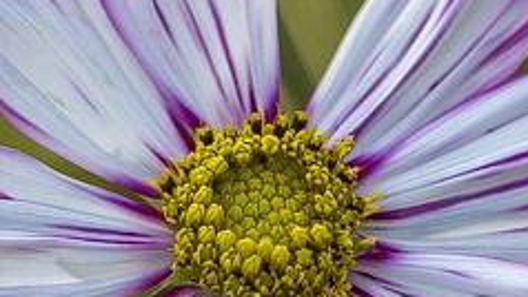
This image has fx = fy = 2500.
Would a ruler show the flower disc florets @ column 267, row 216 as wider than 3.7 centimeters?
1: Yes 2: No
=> 2: No
